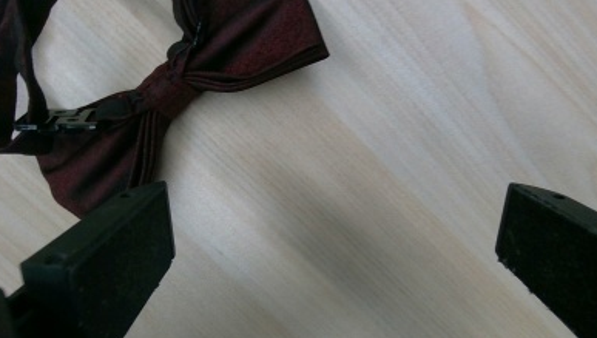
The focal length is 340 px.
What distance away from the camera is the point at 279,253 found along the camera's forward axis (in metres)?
0.146

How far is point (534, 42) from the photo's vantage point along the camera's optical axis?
0.137m

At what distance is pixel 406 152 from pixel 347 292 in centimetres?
6.7

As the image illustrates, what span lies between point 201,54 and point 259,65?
23 mm

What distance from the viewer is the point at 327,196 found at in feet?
0.472

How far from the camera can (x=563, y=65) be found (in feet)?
0.453

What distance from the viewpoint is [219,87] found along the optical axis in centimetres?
13.0

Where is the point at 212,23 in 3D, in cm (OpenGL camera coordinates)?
(-3.3, 5.6, -13.0)

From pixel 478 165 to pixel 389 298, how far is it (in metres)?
0.070

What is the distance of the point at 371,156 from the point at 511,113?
0.205ft

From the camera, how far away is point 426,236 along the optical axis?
14.5cm

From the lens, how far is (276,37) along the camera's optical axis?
12.5 centimetres

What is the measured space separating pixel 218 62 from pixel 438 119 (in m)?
0.093

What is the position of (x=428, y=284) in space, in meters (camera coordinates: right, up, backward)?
(0.058, -0.051, -0.147)

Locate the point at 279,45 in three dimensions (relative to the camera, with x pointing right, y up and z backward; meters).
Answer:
(-0.007, 0.046, -0.125)

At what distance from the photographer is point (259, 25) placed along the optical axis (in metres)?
0.126

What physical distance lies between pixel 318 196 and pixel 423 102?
0.195ft

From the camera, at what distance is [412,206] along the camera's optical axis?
0.472 feet
